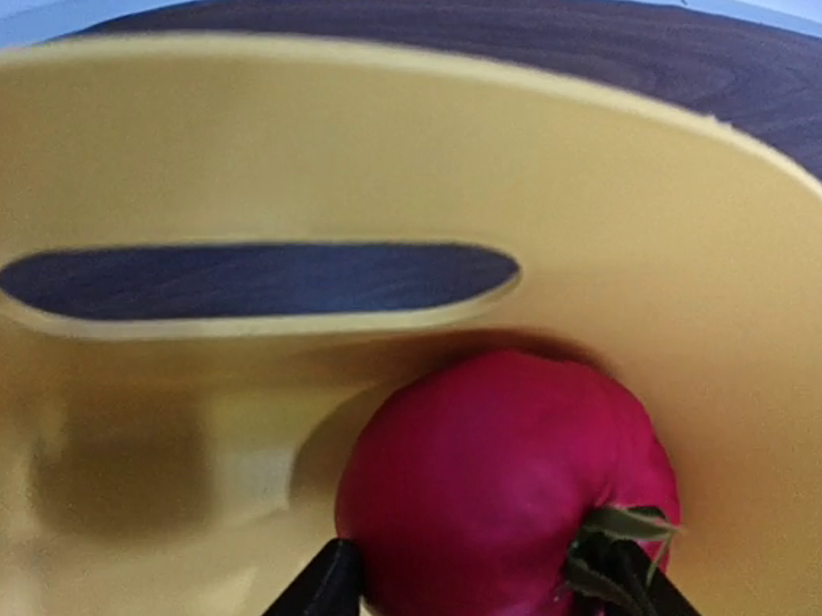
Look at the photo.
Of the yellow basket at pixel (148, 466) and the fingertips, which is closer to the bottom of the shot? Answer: the fingertips
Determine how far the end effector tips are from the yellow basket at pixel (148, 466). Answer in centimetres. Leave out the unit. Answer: 8.9
